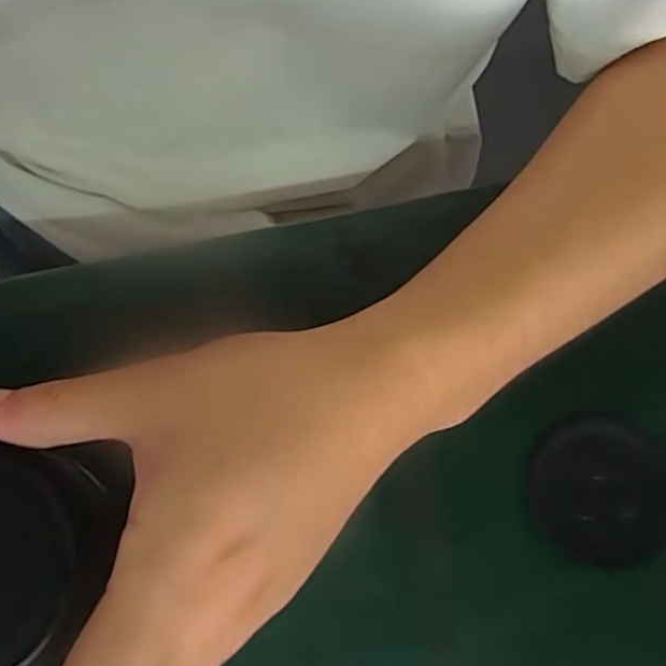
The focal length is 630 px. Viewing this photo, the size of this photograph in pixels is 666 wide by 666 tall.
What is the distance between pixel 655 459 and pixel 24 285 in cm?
27.8

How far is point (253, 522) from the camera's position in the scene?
0.17 m

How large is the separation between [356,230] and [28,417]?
0.15 m

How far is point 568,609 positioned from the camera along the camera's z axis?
24.9 cm

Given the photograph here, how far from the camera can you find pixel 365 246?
0.27 m

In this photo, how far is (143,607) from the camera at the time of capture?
0.516 ft

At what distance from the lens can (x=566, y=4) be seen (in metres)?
0.25

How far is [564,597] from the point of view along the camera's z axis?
0.818 ft

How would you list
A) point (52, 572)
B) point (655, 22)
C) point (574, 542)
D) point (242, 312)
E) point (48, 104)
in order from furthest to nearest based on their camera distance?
point (48, 104) → point (242, 312) → point (574, 542) → point (655, 22) → point (52, 572)

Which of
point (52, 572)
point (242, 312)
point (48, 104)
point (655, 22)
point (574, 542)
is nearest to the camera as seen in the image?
point (52, 572)

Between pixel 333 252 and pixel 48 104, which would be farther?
pixel 48 104

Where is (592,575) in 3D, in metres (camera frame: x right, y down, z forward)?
(0.103, 0.096, 0.249)

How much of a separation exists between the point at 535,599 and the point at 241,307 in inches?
6.74

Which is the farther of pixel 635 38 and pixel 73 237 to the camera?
pixel 73 237

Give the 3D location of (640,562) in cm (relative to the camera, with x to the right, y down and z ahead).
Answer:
(12.2, 9.1, 24.9)

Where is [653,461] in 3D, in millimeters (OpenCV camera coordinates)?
(132, 53, 259)

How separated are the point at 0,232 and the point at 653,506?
14.91 inches

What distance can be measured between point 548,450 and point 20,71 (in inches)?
12.03

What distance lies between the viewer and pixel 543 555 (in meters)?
0.25

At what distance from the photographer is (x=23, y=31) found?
0.30 meters

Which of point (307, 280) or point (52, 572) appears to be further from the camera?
point (307, 280)

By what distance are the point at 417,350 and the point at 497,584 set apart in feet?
0.38

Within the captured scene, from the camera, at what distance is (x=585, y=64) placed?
261 millimetres
